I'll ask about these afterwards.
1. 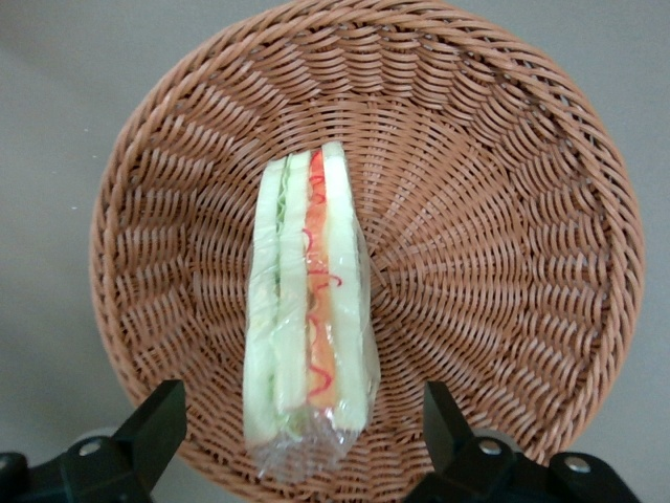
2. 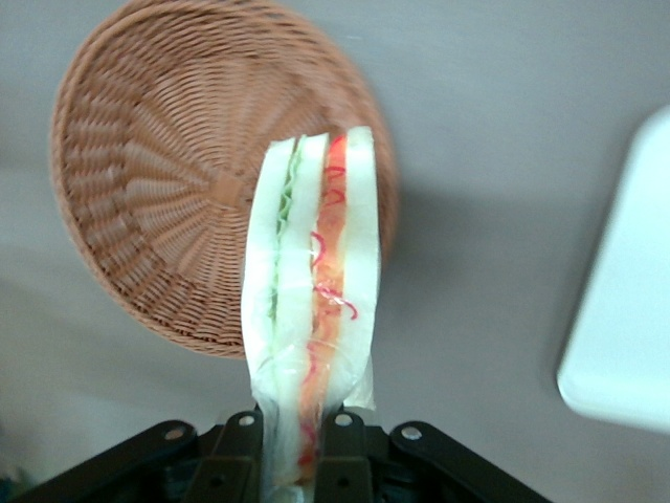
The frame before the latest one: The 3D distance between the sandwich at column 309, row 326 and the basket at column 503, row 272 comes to 14.0 cm.
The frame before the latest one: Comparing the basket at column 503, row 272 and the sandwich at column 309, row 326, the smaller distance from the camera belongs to the sandwich.
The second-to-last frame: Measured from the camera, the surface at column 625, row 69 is 23.8 cm away.
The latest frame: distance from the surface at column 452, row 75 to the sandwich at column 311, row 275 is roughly 24.6 cm
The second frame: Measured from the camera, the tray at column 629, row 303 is 34.3 cm away.
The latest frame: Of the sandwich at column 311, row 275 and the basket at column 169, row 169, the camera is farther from the basket.
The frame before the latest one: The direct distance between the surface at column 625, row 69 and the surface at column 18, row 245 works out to 41.1 cm.
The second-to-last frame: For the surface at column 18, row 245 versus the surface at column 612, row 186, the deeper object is the surface at column 18, row 245.
